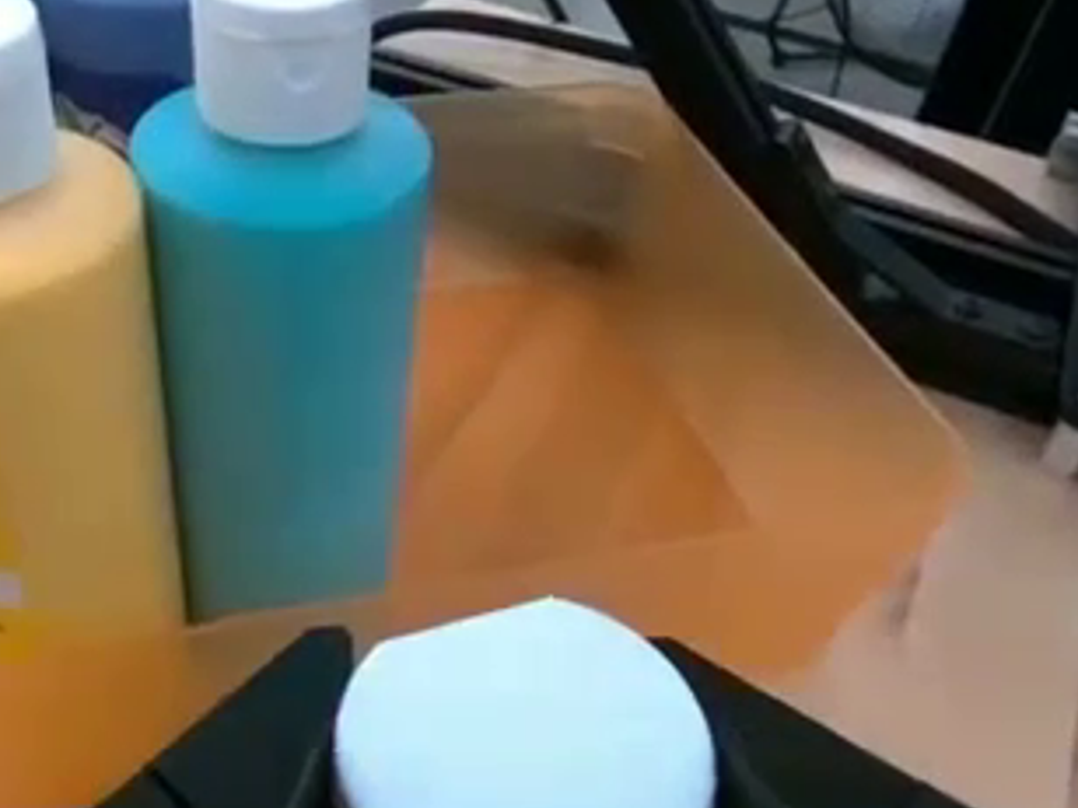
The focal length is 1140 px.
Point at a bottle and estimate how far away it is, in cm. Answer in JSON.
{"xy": [281, 155], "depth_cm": 17.5}
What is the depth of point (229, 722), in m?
0.084
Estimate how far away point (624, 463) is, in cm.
32.1
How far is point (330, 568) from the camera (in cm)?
22.9
